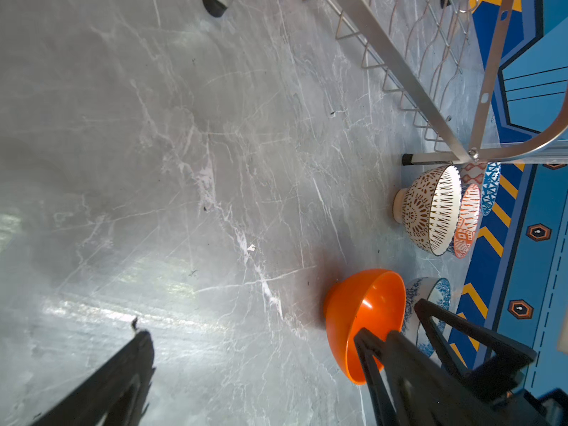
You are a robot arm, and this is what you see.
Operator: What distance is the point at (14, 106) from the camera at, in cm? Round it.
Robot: That's 11 centimetres.
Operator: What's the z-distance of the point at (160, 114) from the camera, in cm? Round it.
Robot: Somewhere near 15 centimetres.
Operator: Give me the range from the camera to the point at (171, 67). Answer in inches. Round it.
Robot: 6 inches or so.
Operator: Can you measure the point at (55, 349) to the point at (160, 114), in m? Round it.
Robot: The distance is about 0.14 metres.
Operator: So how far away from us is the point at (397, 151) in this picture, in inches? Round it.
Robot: About 14 inches from the camera.
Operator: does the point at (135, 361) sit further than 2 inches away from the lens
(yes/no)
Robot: Yes.
